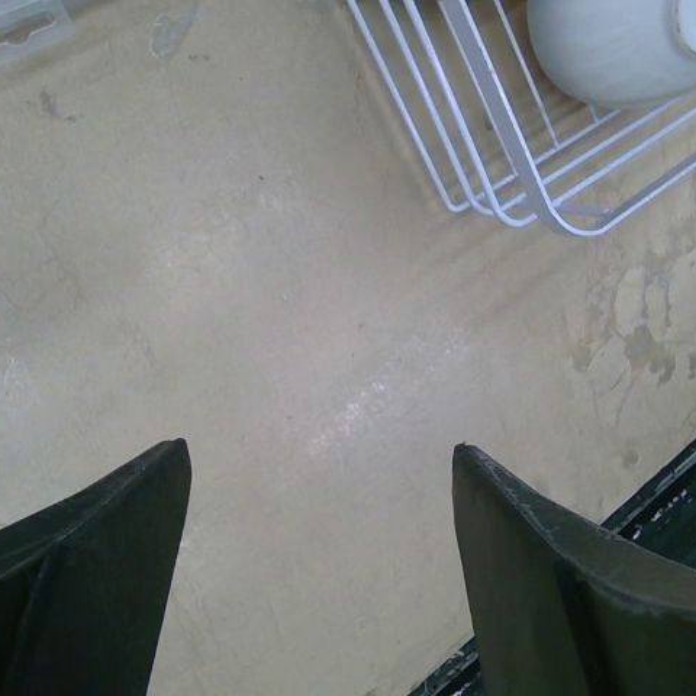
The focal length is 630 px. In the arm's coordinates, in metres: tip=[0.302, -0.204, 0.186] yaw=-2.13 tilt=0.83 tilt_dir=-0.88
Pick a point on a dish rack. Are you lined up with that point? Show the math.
Dish rack: pixel (587, 145)
Where the gripper would land if it went straight down: (219, 377)
Gap right in the picture ≈ 0.218 m
Gap up in the picture ≈ 0.134 m
Picture right, in the arm's axes = (cos(yaw), sin(yaw)) = (cos(-2.13), sin(-2.13)) = (-0.531, -0.848)
Picture up, in the arm's axes = (-sin(yaw), cos(yaw)) = (0.848, -0.531)
Move = gap right × picture right + gap up × picture up = 0.218 × (-0.531, -0.848) + 0.134 × (0.848, -0.531) = (-0.002, -0.256) m
New position = tip + move = (0.302, -0.204) + (-0.002, -0.256) = (0.300, -0.460) m
Length of the move = √((-0.002)² + (-0.256)²) = 0.256 m
Lined up (within 0.02 m)? 0.256 ≥ 0.02, so no
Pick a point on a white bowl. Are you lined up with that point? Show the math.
White bowl: pixel (625, 51)
Where the gripper would land if it went straight down: (219, 377)
Gap right in the picture ≈ 0.166 m
Gap up in the picture ≈ 0.150 m
Picture right, in the arm's axes = (cos(yaw), sin(yaw)) = (cos(-2.13), sin(-2.13)) = (-0.531, -0.848)
Picture up, in the arm's axes = (-sin(yaw), cos(yaw)) = (0.848, -0.531)
Move = gap right × picture right + gap up × picture up = 0.166 × (-0.531, -0.848) + 0.150 × (0.848, -0.531) = (0.039, -0.220) m
New position = tip + move = (0.302, -0.204) + (0.039, -0.220) = (0.341, -0.424) m
Length of the move = √(0.039² + (-0.220)²) = 0.223 m
Lined up (within 0.02 m)? 0.223 ≥ 0.02, so no
